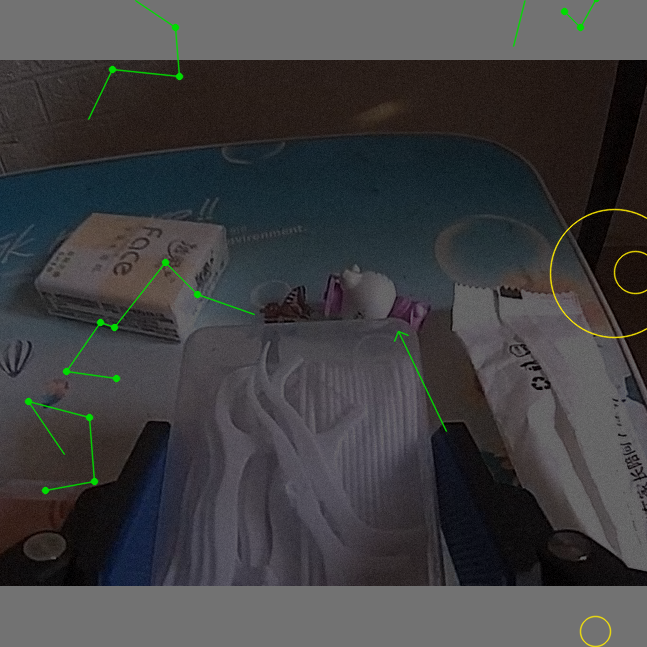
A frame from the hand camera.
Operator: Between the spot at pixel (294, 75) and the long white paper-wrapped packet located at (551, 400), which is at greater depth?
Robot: spot at pixel (294, 75)
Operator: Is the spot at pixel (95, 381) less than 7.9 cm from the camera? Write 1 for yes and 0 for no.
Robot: 0
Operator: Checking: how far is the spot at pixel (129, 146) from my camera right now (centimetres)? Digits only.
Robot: 76.0
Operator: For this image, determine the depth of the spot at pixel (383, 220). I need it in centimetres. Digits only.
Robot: 24.9
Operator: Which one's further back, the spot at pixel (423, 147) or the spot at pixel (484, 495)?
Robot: spot at pixel (423, 147)
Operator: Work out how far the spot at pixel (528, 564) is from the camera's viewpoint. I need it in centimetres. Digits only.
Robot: 7.3
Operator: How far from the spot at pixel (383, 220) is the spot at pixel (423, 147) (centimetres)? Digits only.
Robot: 6.7
